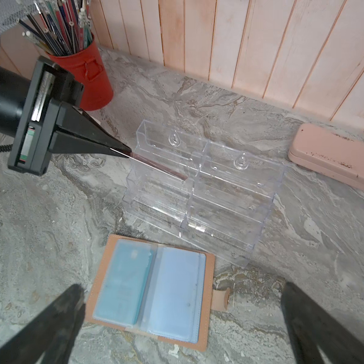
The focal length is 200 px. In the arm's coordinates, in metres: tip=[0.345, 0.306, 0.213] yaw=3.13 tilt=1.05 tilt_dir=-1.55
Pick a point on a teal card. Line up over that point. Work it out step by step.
Teal card: at (121, 280)
Going straight down, the gripper lands at: (194, 314)
Offset right in the picture ≈ -0.097 m
Offset up in the picture ≈ 0.035 m
Picture right, in the arm's axes = (cos(yaw), sin(yaw)) = (cos(3.13), sin(3.13)) = (-1.000, 0.012)
Picture up, in the arm's axes = (-sin(yaw), cos(yaw)) = (-0.012, -1.000)
Move = offset right × picture right + offset up × picture up = -0.097 × (-1.000, 0.012) + 0.035 × (-0.012, -1.000) = (0.097, -0.036) m
New position = tip + move = (0.345, 0.306) + (0.097, -0.036) = (0.442, 0.270) m
Length of the move = √(0.097² + (-0.036)²) = 0.103 m
Already lined up (within 0.02 m)? 0.103 ≥ 0.02, so no
